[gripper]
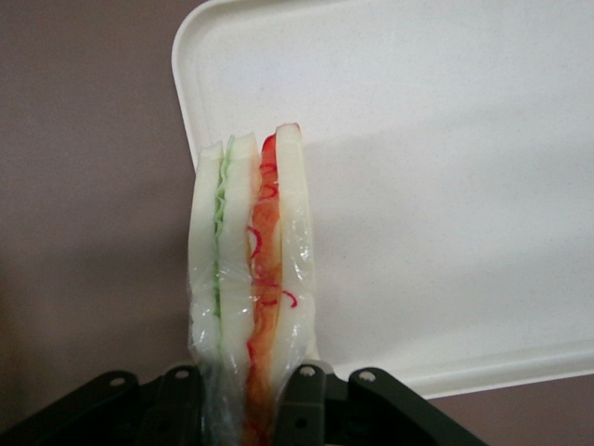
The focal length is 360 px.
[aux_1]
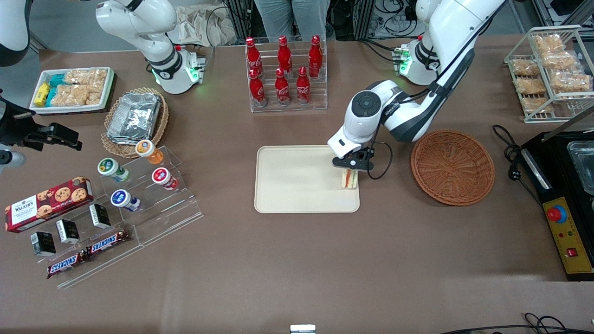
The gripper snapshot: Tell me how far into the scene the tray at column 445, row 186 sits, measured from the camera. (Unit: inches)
9.1 inches from the camera.

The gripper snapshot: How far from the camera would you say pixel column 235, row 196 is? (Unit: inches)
Maybe 6.4 inches.

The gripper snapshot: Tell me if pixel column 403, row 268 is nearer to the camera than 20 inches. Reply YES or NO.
YES

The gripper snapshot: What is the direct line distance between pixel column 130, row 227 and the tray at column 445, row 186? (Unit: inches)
roughly 8.3 inches

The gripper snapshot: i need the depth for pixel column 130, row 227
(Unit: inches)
Around 9.5 inches.

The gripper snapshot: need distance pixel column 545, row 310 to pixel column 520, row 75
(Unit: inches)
About 6.2 inches apart.

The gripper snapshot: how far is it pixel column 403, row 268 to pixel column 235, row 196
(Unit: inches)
Roughly 5.3 inches in a straight line.

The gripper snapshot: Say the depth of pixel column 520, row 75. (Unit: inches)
Maybe 8.6 inches.

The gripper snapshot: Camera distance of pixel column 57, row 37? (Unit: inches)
I'd say 8.7 inches.

